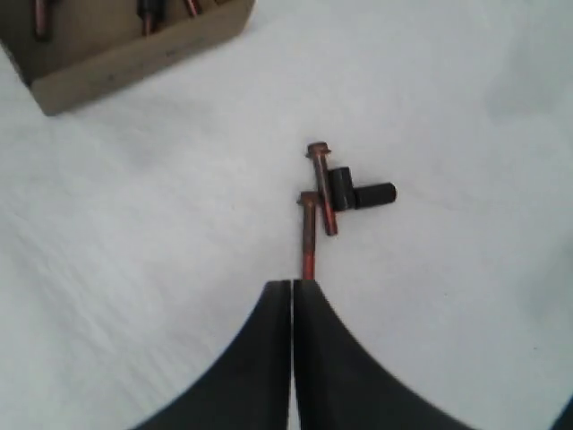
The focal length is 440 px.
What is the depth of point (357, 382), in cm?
7.1
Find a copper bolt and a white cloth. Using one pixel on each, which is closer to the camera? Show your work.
Copper bolt: pixel (319, 150), depth ≈ 32.3 cm
White cloth: pixel (149, 212), depth ≈ 28.9 cm
Depths: 28.9 < 32.3
Answer: white cloth
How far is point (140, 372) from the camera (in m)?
0.278
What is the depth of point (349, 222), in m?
0.335
